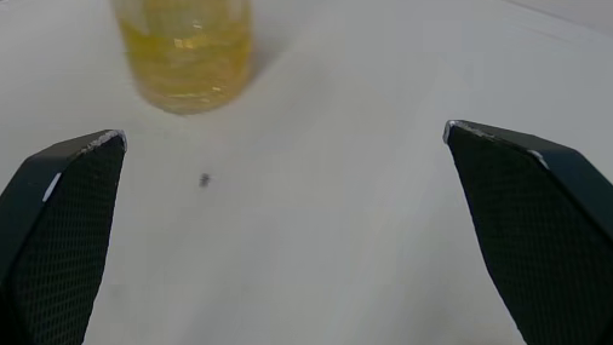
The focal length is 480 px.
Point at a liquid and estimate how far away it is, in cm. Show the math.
Position in the image: (166, 50)
Edges: (128, 55), (249, 25)
Size in pixels = √((249 - 128)² + (55 - 25)²) = 125 px
Real size ≈ 6.3 cm
Distance = focal length × real size / size in pixels = 480 × 6.3 / 125 = 24.2 cm
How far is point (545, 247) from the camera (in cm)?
7.1
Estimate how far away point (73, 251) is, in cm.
7.4
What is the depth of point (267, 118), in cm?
25.1
